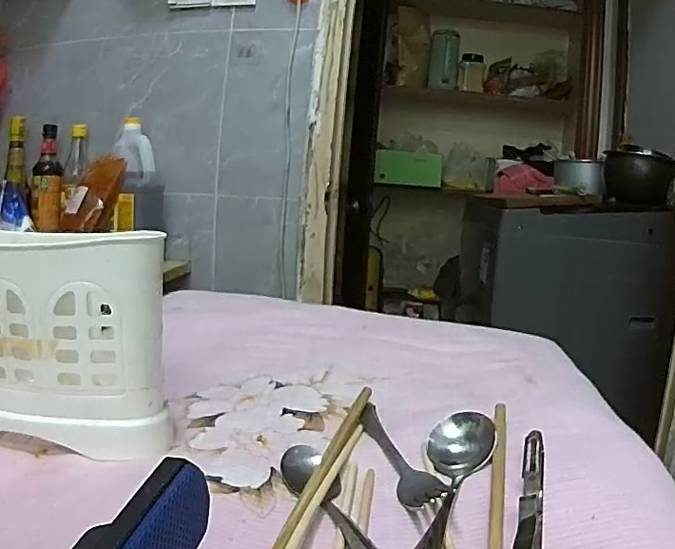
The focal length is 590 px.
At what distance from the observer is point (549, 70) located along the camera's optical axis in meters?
2.14

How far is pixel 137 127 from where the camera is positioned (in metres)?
0.97

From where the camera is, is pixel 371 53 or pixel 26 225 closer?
pixel 26 225

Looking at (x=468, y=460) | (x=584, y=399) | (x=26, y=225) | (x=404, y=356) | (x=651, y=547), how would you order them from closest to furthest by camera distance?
(x=651, y=547) < (x=468, y=460) < (x=584, y=399) < (x=404, y=356) < (x=26, y=225)

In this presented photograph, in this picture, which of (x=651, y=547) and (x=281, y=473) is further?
(x=281, y=473)

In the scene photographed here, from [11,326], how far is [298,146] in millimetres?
739

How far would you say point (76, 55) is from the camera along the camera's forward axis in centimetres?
102.1

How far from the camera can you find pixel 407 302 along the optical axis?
6.962ft

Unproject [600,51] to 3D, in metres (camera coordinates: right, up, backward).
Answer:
(0.971, 0.868, -1.959)

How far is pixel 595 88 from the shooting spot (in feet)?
6.51

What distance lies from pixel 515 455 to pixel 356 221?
4.844 ft

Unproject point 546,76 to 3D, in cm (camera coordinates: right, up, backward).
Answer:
(80.8, 80.2, -213.8)

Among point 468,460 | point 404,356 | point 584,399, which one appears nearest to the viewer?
point 468,460

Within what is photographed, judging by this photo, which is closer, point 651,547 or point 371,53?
point 651,547

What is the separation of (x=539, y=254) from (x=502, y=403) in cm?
95.9

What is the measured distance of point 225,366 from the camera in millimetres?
493

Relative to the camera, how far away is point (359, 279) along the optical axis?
1821 mm

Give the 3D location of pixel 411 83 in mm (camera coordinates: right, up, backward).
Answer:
(267, 742, -2175)

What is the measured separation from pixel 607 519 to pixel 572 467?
59 mm

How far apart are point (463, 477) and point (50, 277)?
10.27 inches

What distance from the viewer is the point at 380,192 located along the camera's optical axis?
2.27 meters

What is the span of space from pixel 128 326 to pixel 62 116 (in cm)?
90.5

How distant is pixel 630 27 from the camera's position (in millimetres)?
1761
